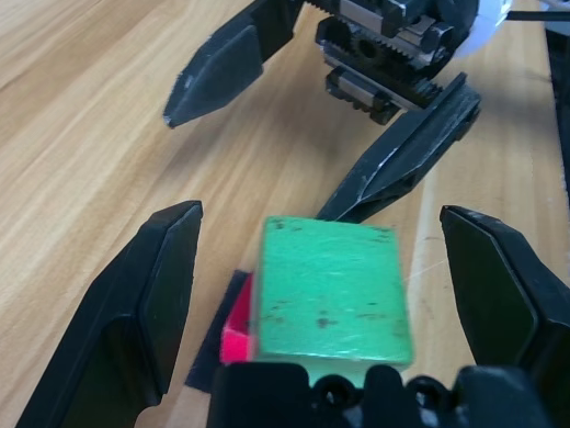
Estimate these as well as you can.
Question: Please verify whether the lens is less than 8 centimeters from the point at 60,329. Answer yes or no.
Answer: No

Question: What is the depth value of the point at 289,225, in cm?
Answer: 13.0 centimeters

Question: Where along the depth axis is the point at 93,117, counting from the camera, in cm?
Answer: 24.8 centimeters

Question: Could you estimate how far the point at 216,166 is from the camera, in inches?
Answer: 9.5 inches

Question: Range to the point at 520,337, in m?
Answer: 0.081 meters

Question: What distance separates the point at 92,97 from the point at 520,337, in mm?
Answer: 257 millimeters

